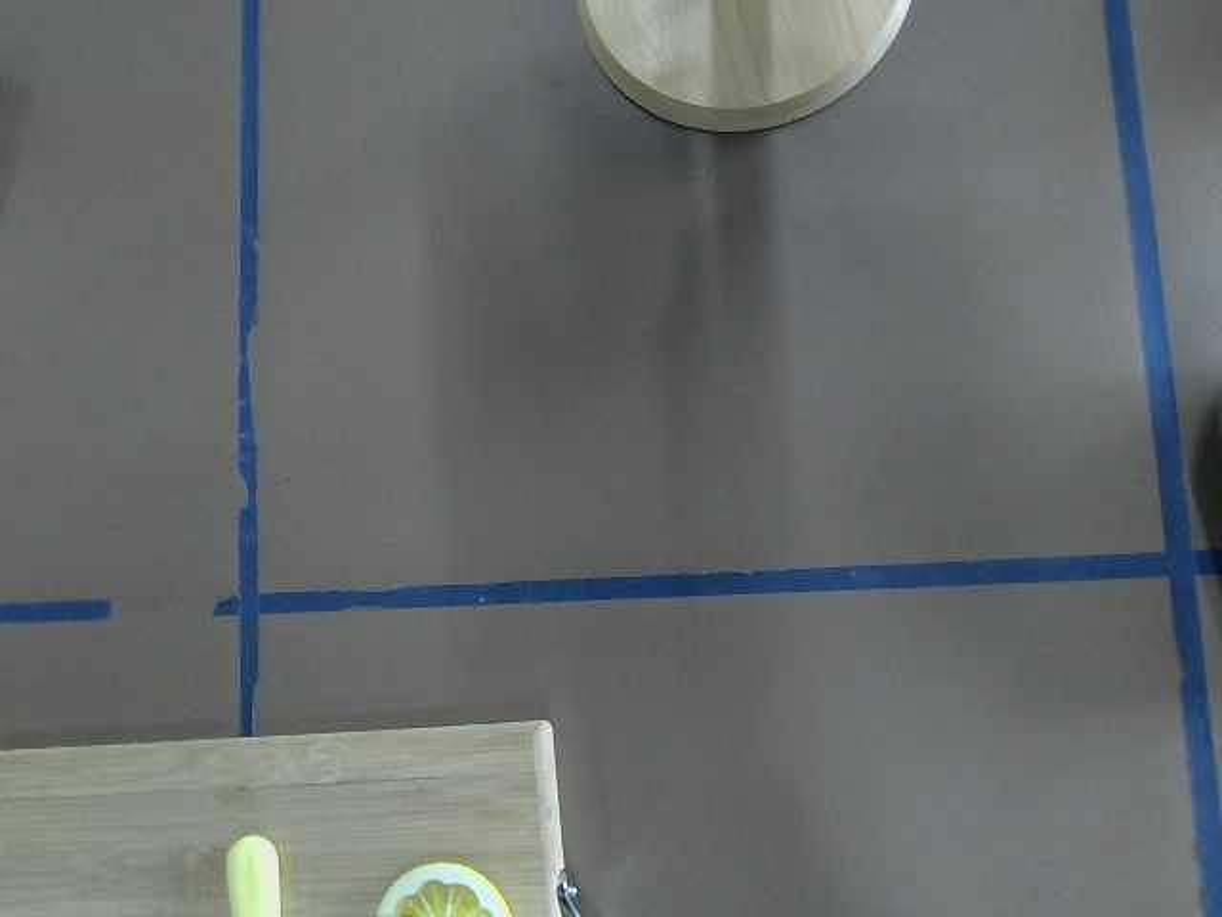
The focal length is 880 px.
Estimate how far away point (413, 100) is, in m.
0.43
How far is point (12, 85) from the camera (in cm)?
46.6
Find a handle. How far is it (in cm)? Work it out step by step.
Pixel: (252, 864)
Opposite edges: (228, 875), (277, 875)
Apparent span = 277 - 228 = 49 px
Real span ~ 2.1 cm
Distance from the camera = focal length * real span / apparent span = 880 * 2.1 / 49 = 37.7 cm
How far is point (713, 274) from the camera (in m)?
0.40
